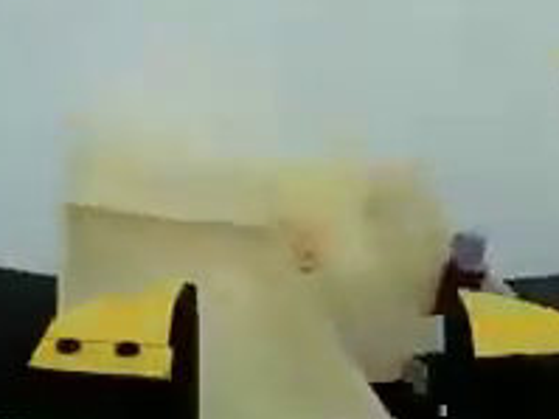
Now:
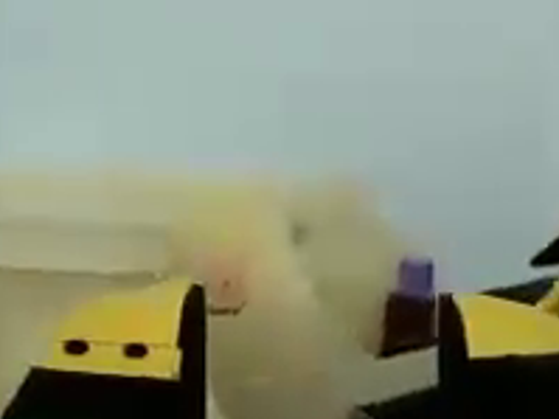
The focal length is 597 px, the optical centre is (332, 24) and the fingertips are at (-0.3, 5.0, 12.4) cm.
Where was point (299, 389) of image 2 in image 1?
[363, 337]
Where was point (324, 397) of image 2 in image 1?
[384, 347]
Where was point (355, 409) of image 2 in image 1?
[411, 357]
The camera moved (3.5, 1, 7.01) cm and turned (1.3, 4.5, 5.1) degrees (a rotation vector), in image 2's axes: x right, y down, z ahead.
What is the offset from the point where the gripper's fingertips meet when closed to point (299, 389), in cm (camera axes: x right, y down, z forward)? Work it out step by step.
In image 1: (363, 337)
Lens distortion: too large to triangulate
Estimated depth ~ 30.1 cm
Right of the camera ~ -2.0 cm
Down from the camera ~ 21.3 cm
Offset = (right, down, depth) - fingertips = (-2.0, 21.3, 30.1) - (-0.3, 5.0, 12.4) = (-1.7, 16.3, 17.7) cm
Between the fingers? no
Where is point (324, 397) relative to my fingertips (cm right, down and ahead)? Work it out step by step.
In image 1: (384, 347)
Lens distortion: too large to triangulate
Estimated depth ~ 30.6 cm
Right of the camera ~ -0.5 cm
Down from the camera ~ 22.2 cm
Offset = (right, down, depth) - fingertips = (-0.5, 22.2, 30.6) - (-0.3, 5.0, 12.4) = (-0.2, 17.2, 18.2) cm
Between the fingers? no
